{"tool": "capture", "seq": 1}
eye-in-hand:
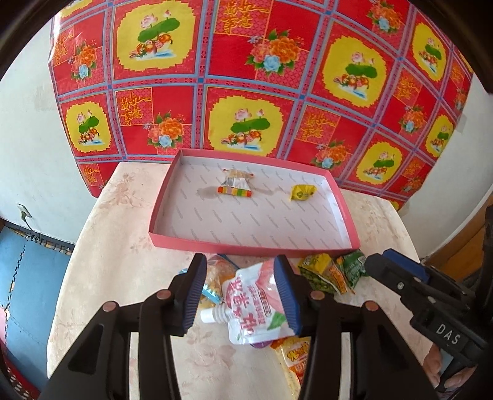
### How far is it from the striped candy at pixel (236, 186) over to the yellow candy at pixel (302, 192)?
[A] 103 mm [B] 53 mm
[A]

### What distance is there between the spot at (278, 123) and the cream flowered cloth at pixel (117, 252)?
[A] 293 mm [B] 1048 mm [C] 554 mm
[A]

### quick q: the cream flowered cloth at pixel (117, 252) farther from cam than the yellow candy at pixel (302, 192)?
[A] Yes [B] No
[B]

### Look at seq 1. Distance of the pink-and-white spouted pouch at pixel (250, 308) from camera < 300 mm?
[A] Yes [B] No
[A]

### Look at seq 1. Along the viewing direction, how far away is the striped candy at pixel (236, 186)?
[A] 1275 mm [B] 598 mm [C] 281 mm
[C]

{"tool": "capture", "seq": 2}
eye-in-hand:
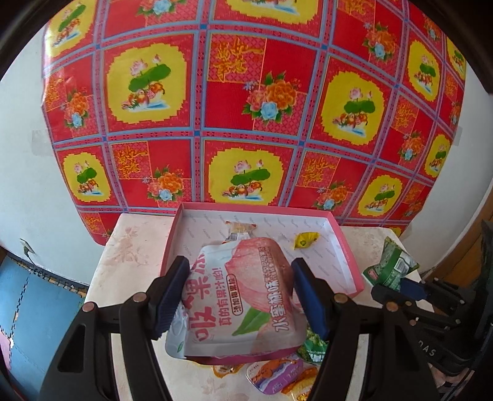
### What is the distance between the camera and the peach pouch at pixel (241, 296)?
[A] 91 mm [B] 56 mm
[A]

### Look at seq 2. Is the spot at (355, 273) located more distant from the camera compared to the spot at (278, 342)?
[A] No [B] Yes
[B]

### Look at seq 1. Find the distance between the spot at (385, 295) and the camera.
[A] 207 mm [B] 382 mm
[A]

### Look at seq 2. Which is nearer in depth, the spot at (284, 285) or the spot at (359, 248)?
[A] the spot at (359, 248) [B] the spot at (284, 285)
[B]

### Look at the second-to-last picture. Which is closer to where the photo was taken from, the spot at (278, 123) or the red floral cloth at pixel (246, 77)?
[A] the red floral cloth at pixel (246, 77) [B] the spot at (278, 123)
[A]

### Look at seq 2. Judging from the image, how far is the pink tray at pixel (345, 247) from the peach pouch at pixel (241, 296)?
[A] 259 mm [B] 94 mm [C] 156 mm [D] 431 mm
[A]

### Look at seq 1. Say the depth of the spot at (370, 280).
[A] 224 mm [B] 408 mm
[A]

